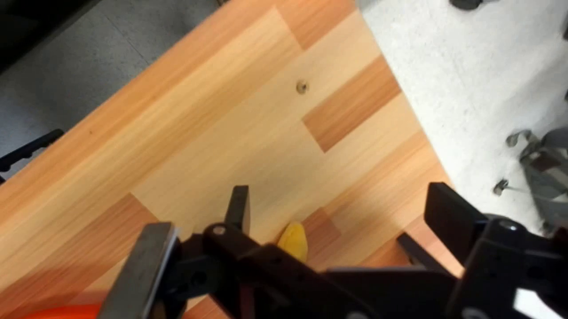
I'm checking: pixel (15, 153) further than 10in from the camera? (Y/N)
Y.
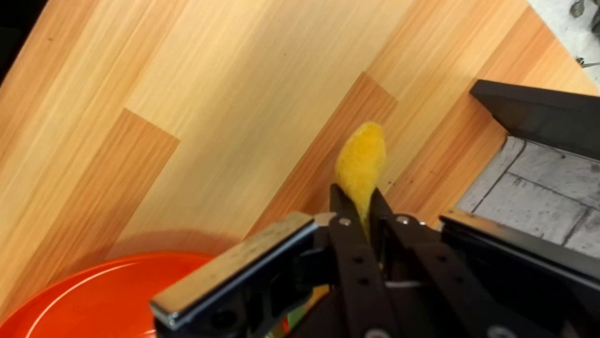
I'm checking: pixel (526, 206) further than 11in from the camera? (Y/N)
N.
